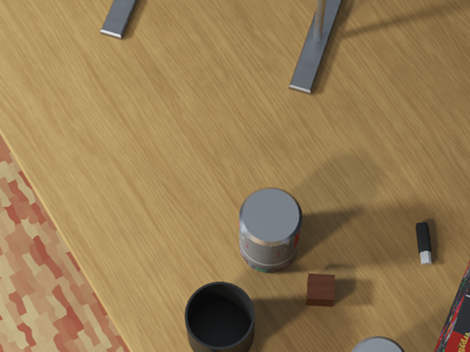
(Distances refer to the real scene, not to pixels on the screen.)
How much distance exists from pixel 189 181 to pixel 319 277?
0.21 meters

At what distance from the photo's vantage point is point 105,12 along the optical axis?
5.239 feet

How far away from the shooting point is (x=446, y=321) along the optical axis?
1.39 metres

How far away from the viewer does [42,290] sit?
2.16 metres

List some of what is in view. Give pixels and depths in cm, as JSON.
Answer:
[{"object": "block", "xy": [320, 290], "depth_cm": 141.1}]

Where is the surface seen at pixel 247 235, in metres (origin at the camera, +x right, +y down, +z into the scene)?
(0.015, 0.069, 1.357)

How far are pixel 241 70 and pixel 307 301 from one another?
1.096 ft

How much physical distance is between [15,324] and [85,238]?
0.72 meters

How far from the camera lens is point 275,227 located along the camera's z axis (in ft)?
4.45

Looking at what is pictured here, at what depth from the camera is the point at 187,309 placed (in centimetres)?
135.5

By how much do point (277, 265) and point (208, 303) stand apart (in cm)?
9.7

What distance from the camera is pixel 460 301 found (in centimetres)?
128.5

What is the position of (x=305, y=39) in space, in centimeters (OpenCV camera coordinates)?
(9.5, -18.3, 156.6)

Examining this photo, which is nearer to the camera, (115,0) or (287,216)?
(287,216)

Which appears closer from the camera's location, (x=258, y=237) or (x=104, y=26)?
(x=258, y=237)

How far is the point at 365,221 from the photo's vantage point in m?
1.48

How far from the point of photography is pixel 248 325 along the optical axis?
1.42 metres

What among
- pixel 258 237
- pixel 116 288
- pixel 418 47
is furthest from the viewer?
pixel 418 47
